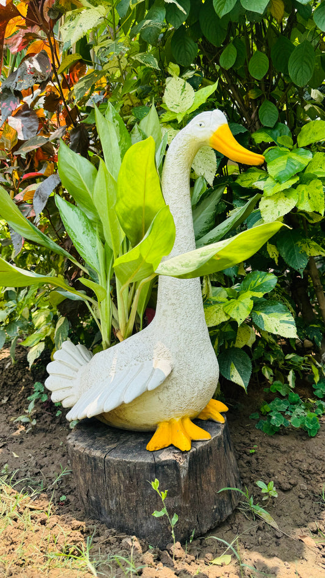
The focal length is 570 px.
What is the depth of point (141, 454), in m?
1.012
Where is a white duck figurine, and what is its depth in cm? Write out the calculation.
Position in the image: (169, 342)
Endpoints: (130, 427), (218, 110)
Apparent size = √((218 − 130)² + (427 − 110)²) = 329 px
Real size ≈ 59.9 cm
Distance = focal length × real size ÷ apparent size = 570 × 59.9 ÷ 329 = 103.8 cm
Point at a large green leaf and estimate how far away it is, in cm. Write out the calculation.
Position in the image: (218, 253)
Endpoints: (158, 274), (282, 225)
Apparent size = √((282 − 158)² + (274 − 225)²) = 133 px
Real size ≈ 19.7 cm
Distance = focal length × real size ÷ apparent size = 570 × 19.7 ÷ 133 = 84.4 cm
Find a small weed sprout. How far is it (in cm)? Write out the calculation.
Position in the image: (164, 511)
Endpoints: (155, 479), (173, 559)
Apparent size = √((173 − 155)² + (559 − 479)²) = 82 px
Real size ≈ 13.6 cm
Distance = focal length × real size ÷ apparent size = 570 × 13.6 ÷ 82 = 94.5 cm
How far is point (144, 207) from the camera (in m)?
0.953
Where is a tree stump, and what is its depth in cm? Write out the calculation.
Position in the image: (133, 471)
Endpoints: (72, 466), (239, 494)
Apparent size = √((239 − 72)² + (494 − 466)²) = 169 px
Real size ≈ 30.2 cm
Distance = focal length × real size ÷ apparent size = 570 × 30.2 ÷ 169 = 101.9 cm
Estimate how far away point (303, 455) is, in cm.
123.3
